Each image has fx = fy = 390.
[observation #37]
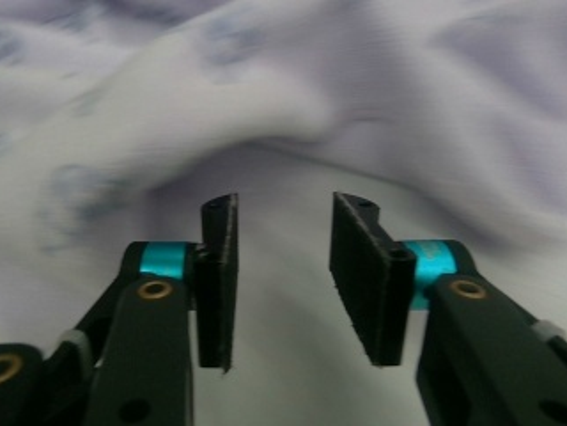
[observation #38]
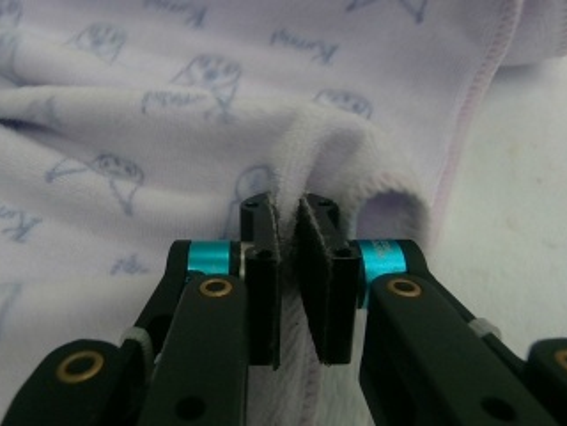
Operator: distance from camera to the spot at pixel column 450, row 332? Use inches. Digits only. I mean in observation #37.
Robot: 2.6
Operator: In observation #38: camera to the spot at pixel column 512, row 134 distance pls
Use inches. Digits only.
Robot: 5.7
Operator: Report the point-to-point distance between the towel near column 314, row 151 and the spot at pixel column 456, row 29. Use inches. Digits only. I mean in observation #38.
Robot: 2.8
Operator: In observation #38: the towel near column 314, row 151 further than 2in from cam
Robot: yep
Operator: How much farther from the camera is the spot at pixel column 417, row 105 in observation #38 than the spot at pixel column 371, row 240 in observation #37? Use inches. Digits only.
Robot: 1.9
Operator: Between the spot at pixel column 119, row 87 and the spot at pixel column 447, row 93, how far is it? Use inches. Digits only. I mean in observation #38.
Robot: 4.4
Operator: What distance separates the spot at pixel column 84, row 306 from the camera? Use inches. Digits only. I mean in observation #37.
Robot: 4.4
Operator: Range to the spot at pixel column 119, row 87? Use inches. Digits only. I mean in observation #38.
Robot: 5.3
